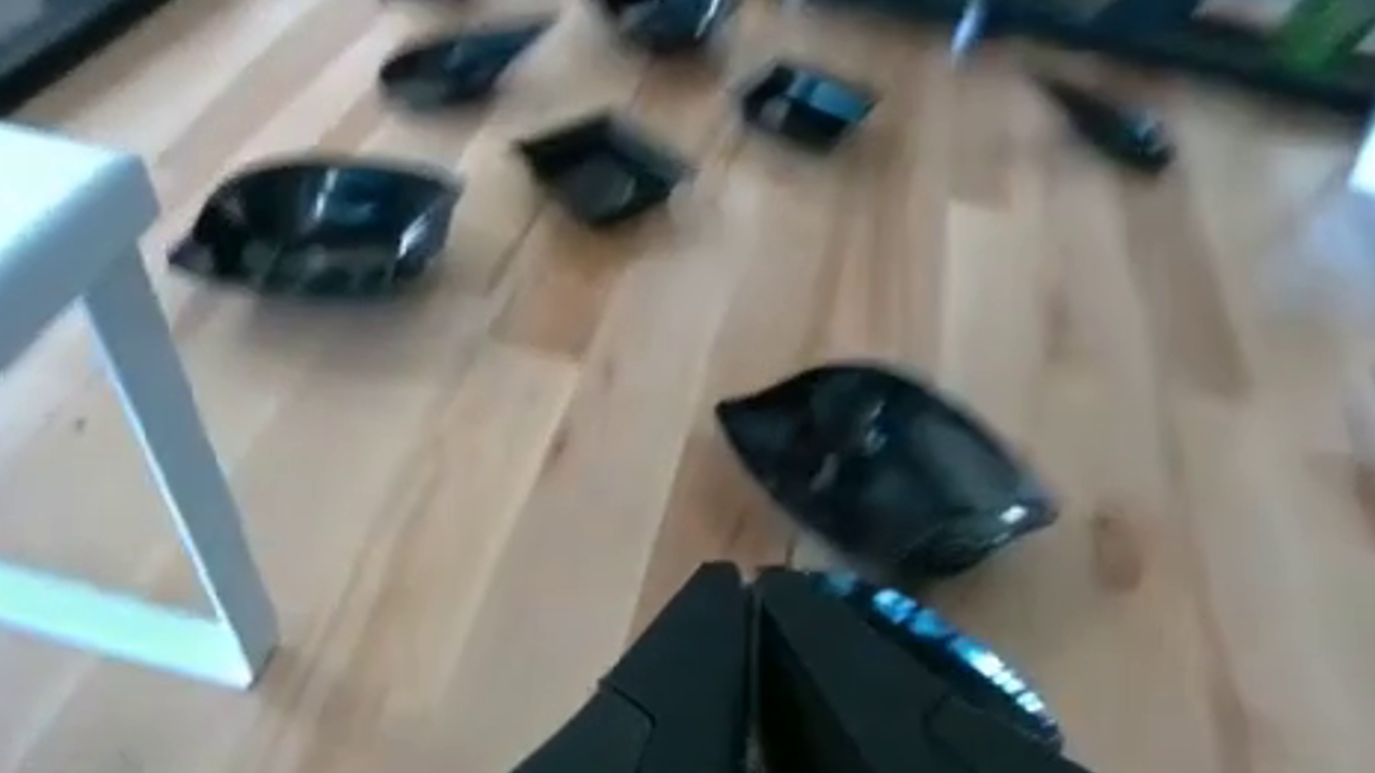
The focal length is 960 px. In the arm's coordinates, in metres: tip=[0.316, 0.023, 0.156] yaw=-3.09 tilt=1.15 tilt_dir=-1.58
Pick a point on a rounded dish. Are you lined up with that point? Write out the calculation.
Rounded dish: at (881, 472)
Where the gripper would land if it went straight down: below the image
Offset right in the image ≈ 0.073 m
Offset up in the image ≈ 0.150 m
Image right, in the arm's axes = (cos(yaw), sin(yaw)) = (cos(-3.09), sin(-3.09)) = (-0.999, -0.052)
Image up, in the arm's axes = (-sin(yaw), cos(yaw)) = (0.052, -0.999)
Move = offset right × image right + offset up × image up = 0.073 × (-0.999, -0.052) + 0.150 × (0.052, -0.999) = (-0.065, -0.154) m
New position = tip + move = (0.316, 0.023) + (-0.065, -0.154) = (0.251, -0.131) m
Distance to move = √((-0.065)² + (-0.154)²) = 0.167 m
Lined up (within 0.02 m)? 0.167 ≥ 0.02, so no
